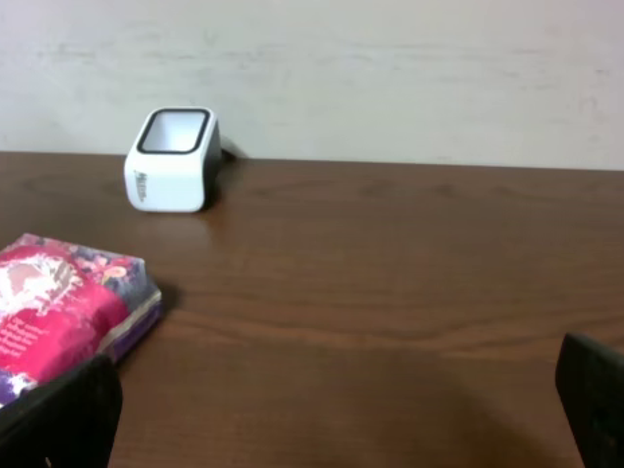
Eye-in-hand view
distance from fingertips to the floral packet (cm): 25
